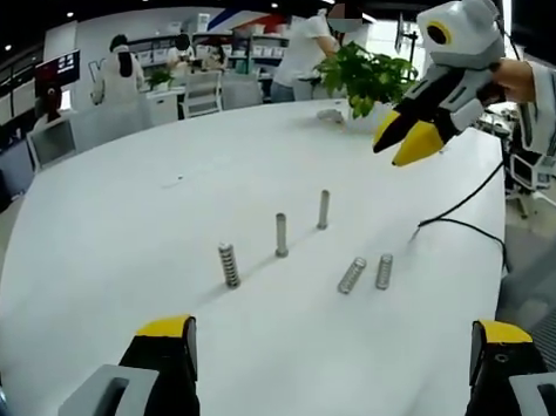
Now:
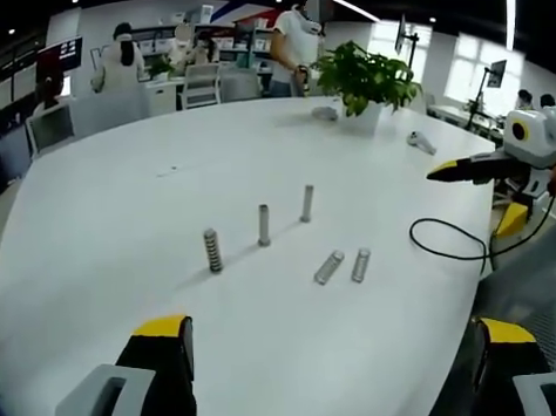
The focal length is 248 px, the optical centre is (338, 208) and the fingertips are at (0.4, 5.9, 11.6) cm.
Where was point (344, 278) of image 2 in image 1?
[368, 286]
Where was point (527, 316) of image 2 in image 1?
[546, 315]
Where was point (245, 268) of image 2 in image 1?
[264, 281]
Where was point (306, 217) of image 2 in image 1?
[323, 223]
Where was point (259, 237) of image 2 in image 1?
[277, 247]
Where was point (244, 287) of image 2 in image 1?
[263, 301]
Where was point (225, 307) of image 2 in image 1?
[243, 322]
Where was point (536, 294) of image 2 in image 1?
out of view
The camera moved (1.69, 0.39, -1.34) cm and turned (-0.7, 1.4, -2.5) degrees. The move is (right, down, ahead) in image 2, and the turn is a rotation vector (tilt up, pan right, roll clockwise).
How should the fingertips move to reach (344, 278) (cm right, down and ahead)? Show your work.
Same point in image 1: (368, 286)
Lens distortion: too large to triangulate
Estimated depth ≈ 29.4 cm
Right of the camera ≈ 0.8 cm
Down from the camera ≈ 8.5 cm
From the fingertips = (right, down, depth) - fingertips = (0.8, 8.5, 29.4) - (0.4, 5.9, 11.6) = (0.4, 2.6, 17.8) cm
Between the fingers? no
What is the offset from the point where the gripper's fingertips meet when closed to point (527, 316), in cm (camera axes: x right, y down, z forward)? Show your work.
Same point in image 1: (546, 315)
Lens distortion: too large to triangulate
Estimated depth ≈ 21.1 cm
Right of the camera ≈ 22.6 cm
Down from the camera ≈ 13.0 cm
From the fingertips = (right, down, depth) - fingertips = (22.6, 13.0, 21.1) - (0.4, 5.9, 11.6) = (22.2, 7.1, 9.5) cm
Between the fingers? no
